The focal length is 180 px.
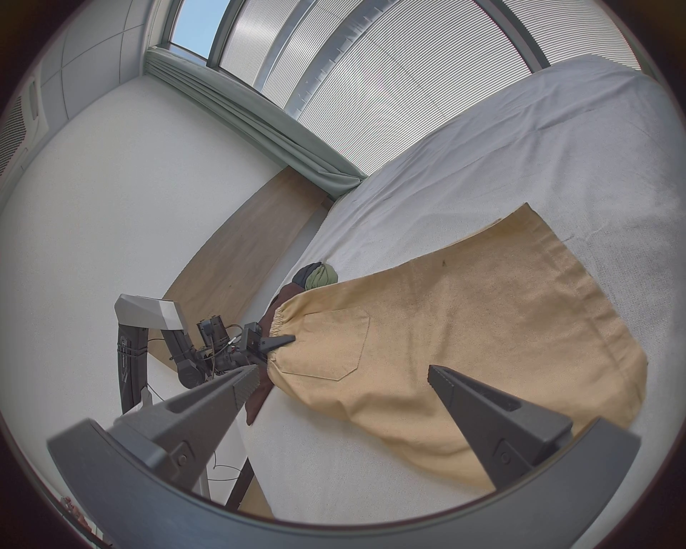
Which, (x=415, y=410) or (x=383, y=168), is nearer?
(x=415, y=410)

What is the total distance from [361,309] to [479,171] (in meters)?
0.369

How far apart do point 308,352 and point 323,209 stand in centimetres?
123.1

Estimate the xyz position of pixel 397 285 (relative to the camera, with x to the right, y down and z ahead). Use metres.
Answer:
(0.079, 0.014, 0.257)

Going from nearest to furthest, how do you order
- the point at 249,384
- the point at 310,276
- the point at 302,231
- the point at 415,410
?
the point at 249,384
the point at 415,410
the point at 310,276
the point at 302,231

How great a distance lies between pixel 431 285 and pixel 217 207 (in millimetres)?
1197

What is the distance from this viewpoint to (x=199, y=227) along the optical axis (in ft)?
2.826

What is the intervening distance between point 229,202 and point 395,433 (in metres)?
1.279

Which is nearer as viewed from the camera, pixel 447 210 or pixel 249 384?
pixel 249 384

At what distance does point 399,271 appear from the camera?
0.257 metres

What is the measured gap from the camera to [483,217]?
0.768 feet

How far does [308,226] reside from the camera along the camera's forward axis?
123.3 centimetres

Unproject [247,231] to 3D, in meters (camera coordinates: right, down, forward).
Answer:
(-0.554, -0.254, 0.994)

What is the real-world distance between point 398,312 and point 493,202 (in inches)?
9.17

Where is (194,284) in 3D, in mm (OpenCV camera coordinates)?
(-740, 47, 779)

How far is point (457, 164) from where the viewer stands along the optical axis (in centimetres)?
37.8

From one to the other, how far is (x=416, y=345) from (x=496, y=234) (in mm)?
170

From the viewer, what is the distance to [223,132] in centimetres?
104.2

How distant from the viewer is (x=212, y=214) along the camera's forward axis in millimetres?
916

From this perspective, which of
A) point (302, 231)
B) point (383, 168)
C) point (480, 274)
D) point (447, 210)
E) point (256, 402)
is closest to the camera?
point (480, 274)

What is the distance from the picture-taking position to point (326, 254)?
2.278ft

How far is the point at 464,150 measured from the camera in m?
0.389

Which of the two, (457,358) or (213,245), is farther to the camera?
(213,245)
